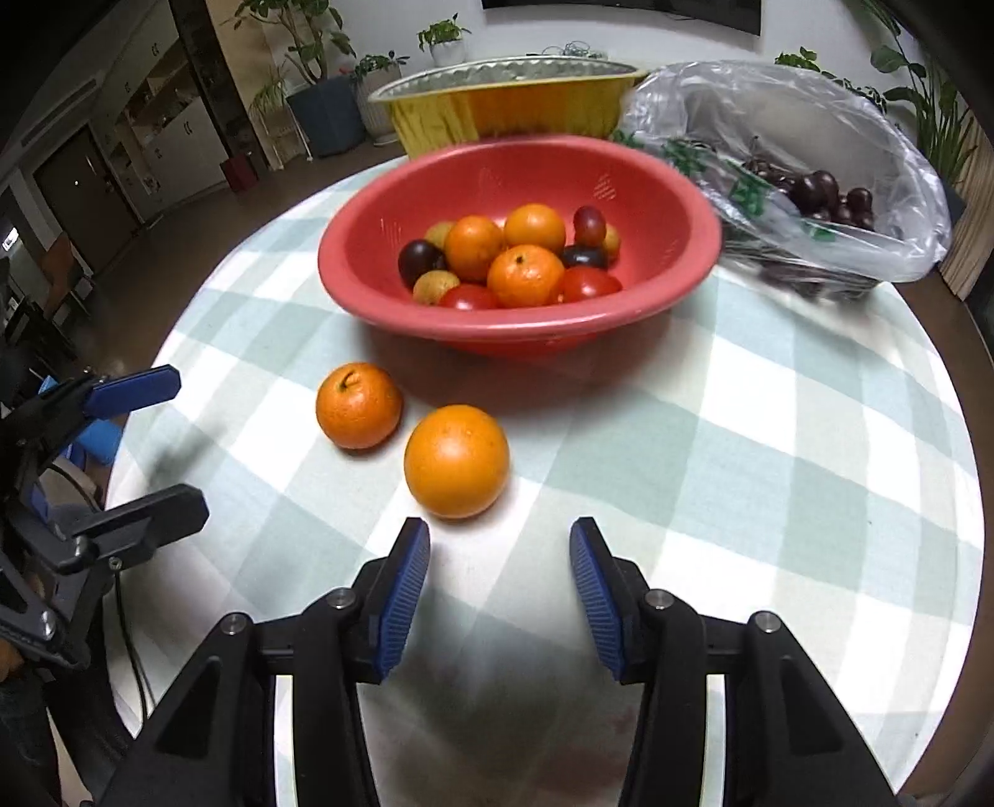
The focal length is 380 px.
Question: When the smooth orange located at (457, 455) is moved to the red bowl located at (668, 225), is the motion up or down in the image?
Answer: up

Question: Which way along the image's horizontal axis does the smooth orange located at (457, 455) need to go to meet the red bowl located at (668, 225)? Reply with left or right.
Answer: right

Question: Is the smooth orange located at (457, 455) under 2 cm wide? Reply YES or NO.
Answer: NO.

